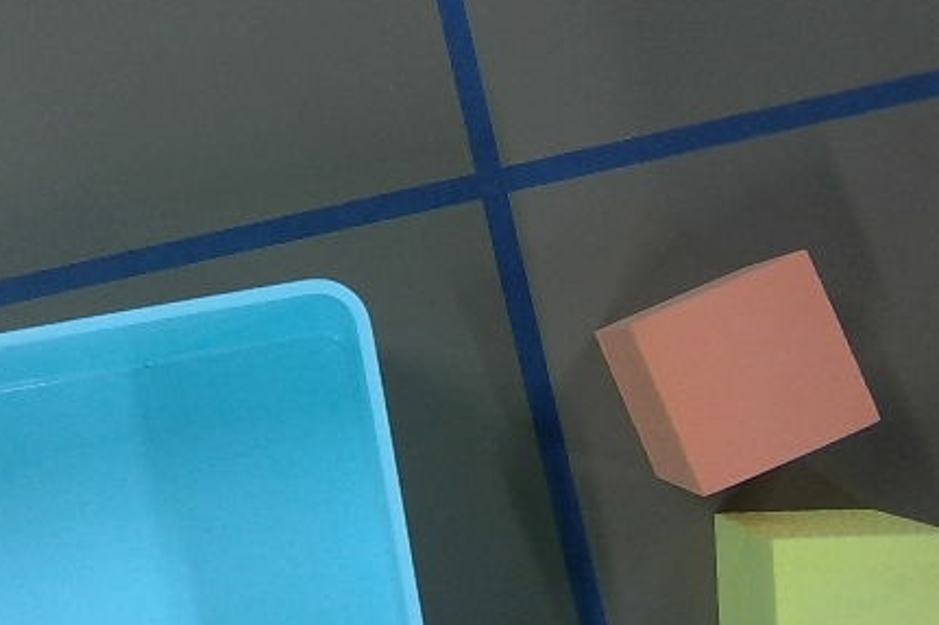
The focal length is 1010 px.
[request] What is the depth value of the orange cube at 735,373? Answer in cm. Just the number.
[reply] 32.7
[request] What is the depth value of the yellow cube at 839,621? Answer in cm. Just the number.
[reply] 32.6
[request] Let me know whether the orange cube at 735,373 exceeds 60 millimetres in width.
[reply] Yep
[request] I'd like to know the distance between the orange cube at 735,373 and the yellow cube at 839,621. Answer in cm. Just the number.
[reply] 8.7
